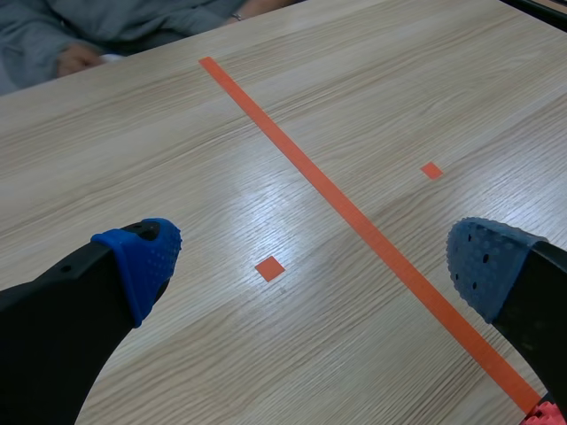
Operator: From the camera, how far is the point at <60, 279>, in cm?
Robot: 6.9cm
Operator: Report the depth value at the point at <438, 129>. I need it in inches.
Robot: 16.8in
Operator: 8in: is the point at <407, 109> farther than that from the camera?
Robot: yes
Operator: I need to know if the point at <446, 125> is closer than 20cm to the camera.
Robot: no
